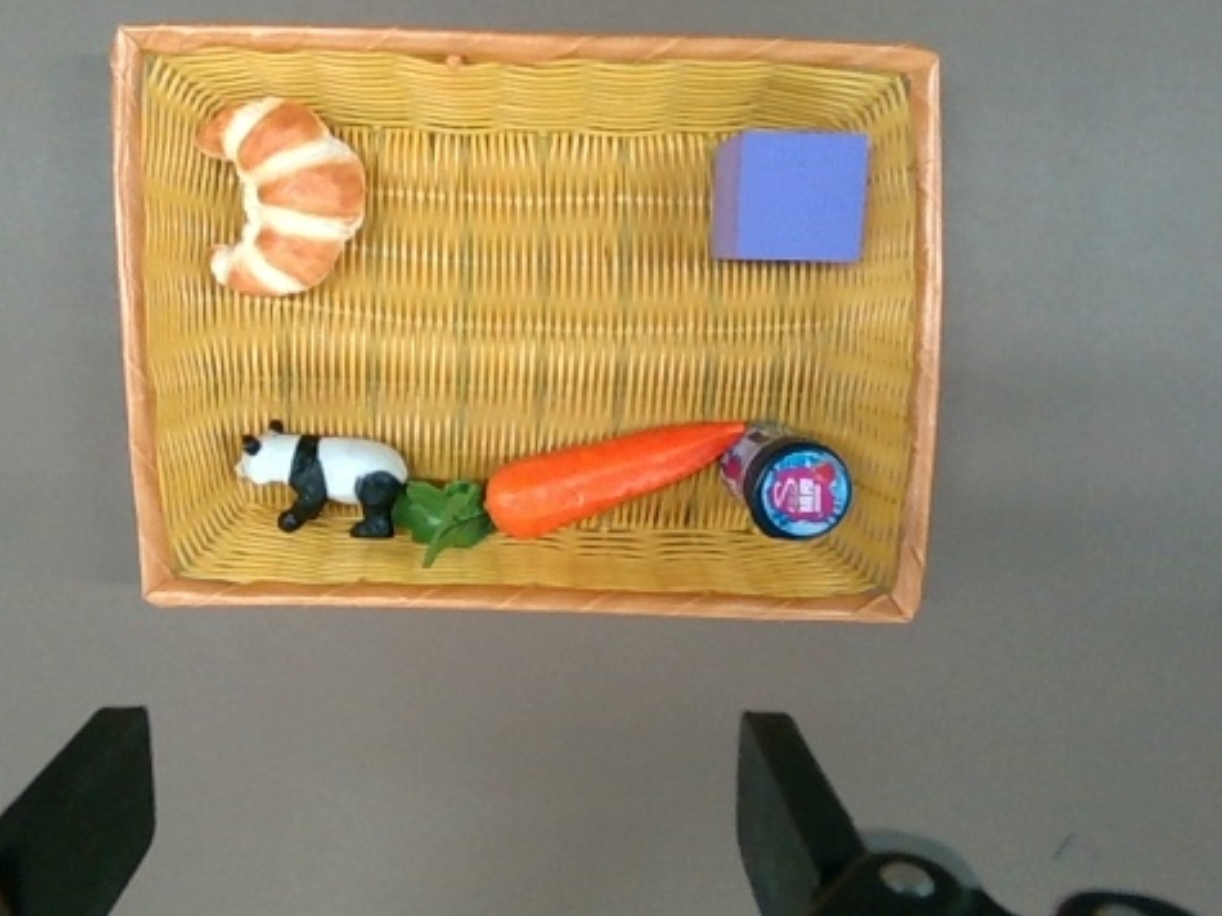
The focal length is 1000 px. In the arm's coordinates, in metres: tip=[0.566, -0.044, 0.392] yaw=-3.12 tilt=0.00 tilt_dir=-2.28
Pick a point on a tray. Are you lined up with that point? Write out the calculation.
Tray: pixel (145, 281)
Spot straight below the gripper: (487, 447)
Offset right in the picture ≈ -0.167 m
Offset up in the picture ≈ 0.093 m
Picture right, in the arm's axes = (cos(yaw), sin(yaw)) = (cos(-3.12), sin(-3.12)) = (-1.000, -0.022)
Picture up, in the arm's axes = (-sin(yaw), cos(yaw)) = (0.022, -1.000)
Move = offset right × picture right + offset up × picture up = -0.167 × (-1.000, -0.022) + 0.093 × (0.022, -1.000) = (0.169, -0.089) m
Goal = tip + move = (0.566, -0.044) + (0.169, -0.089) = (0.735, -0.133) m
Length of the move = √(0.169² + (-0.089)²) = 0.191 m
Lined up (within 0.02 m)? 0.191 ≥ 0.02, so no
